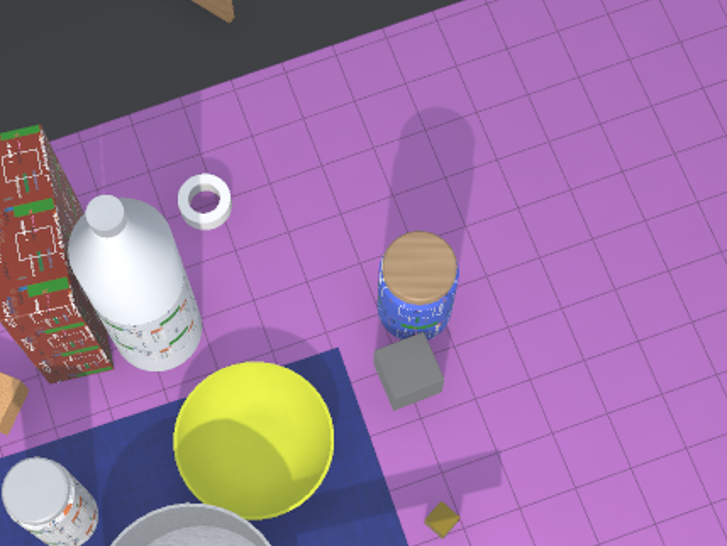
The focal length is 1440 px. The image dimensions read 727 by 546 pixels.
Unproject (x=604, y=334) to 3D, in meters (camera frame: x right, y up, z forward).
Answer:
(0.231, -0.060, 1.403)

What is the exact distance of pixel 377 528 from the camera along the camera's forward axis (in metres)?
1.340

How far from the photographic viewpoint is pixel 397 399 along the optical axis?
1337 mm

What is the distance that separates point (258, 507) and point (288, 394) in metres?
0.113

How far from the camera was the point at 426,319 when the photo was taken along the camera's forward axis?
4.352 ft

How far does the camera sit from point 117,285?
3.806ft

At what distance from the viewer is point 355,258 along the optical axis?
1428 mm

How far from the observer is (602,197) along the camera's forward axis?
1450 mm

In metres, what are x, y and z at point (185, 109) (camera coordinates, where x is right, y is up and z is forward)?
(-0.183, 0.169, 1.480)

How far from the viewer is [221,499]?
1.328 m

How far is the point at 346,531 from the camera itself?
133.9 centimetres

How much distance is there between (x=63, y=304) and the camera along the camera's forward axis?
1.191m

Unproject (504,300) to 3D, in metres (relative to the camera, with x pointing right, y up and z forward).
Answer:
(0.137, -0.027, 1.414)
